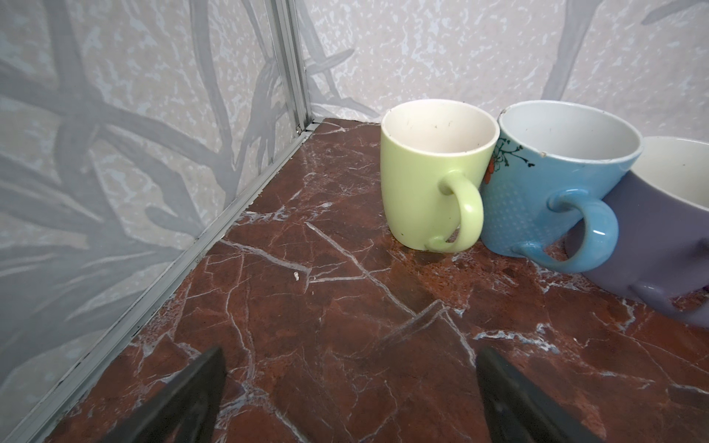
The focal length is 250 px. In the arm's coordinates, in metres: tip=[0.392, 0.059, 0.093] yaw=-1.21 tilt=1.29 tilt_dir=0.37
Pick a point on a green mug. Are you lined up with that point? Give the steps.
Green mug: at (439, 136)
Going straight down, the gripper lands at: (360, 415)
Error right in the image ≈ 0.077 m
Error up in the image ≈ 0.172 m
Image right, in the arm's axes = (cos(yaw), sin(yaw)) = (cos(-1.21), sin(-1.21)) = (0.353, -0.936)
Image up, in the arm's axes = (-sin(yaw), cos(yaw)) = (0.936, 0.353)
Move = error right × image right + error up × image up = 0.077 × (0.353, -0.936) + 0.172 × (0.936, 0.353) = (0.188, -0.011) m
Goal = tip + move = (0.392, 0.059) + (0.188, -0.011) = (0.580, 0.048) m
Distance to move = √(0.188² + (-0.011)²) = 0.188 m
Lined up (within 0.02 m)? 0.188 ≥ 0.02, so no
